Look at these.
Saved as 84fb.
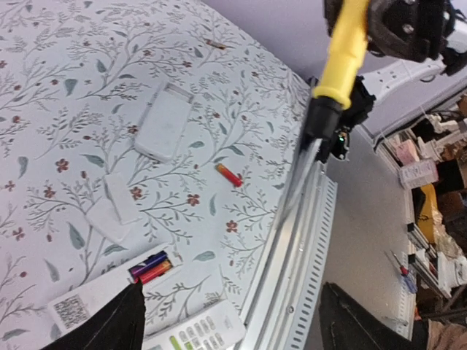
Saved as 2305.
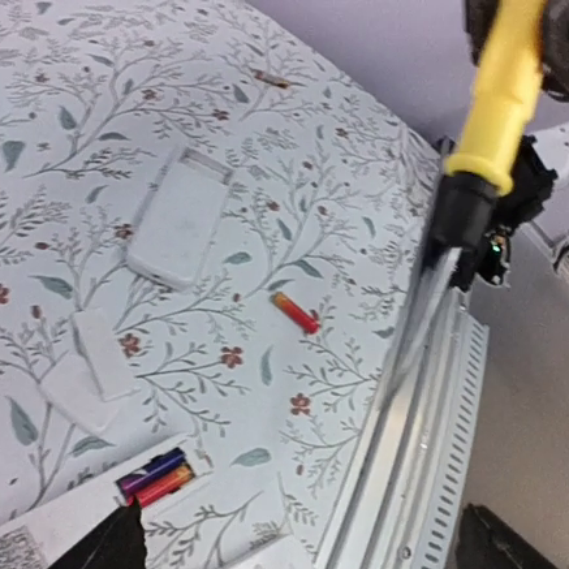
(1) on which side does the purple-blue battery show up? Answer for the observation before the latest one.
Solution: left
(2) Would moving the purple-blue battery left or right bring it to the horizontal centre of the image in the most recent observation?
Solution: right
